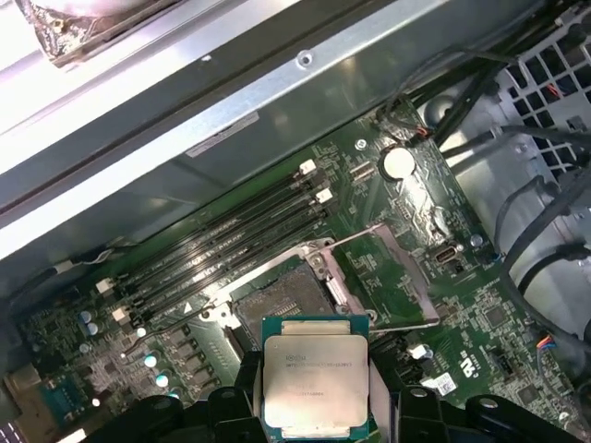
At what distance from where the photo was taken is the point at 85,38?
258mm

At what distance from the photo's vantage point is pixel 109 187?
95mm

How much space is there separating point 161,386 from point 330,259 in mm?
139

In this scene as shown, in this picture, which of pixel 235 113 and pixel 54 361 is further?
pixel 54 361

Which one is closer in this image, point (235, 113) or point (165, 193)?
point (235, 113)

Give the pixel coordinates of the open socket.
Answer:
[282,297]

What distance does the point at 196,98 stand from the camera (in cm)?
9.4

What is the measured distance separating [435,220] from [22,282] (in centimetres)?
24.5

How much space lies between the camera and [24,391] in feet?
0.735

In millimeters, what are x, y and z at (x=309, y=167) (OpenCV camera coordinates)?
(10, -37, 226)

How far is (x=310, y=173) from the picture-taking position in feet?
0.785

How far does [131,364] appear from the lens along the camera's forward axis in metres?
0.247

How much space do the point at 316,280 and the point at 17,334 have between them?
200 millimetres

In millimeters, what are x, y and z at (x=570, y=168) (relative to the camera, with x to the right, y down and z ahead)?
(180, -38, 235)

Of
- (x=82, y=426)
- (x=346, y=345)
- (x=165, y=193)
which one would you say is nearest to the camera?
(x=346, y=345)

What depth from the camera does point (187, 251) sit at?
0.243 m

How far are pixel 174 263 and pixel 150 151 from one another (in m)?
0.161

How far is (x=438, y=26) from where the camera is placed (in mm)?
148
